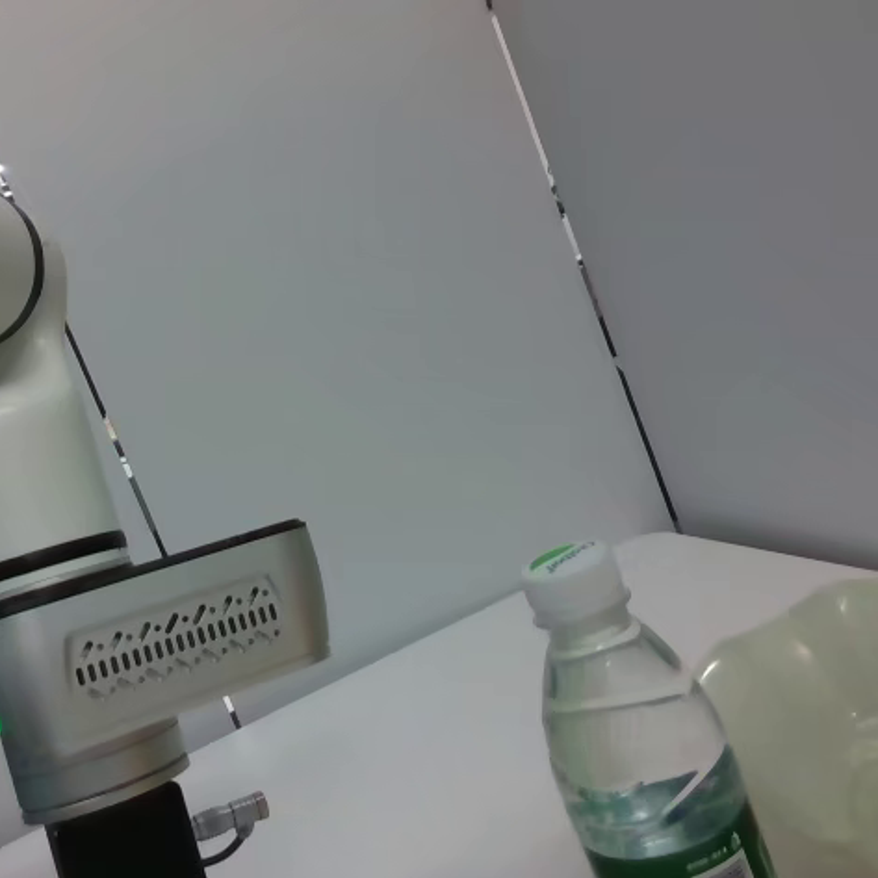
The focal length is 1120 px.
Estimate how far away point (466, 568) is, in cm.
92.7
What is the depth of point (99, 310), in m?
0.852
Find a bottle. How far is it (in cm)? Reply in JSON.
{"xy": [626, 745], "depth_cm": 37.3}
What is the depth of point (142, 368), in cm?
86.2
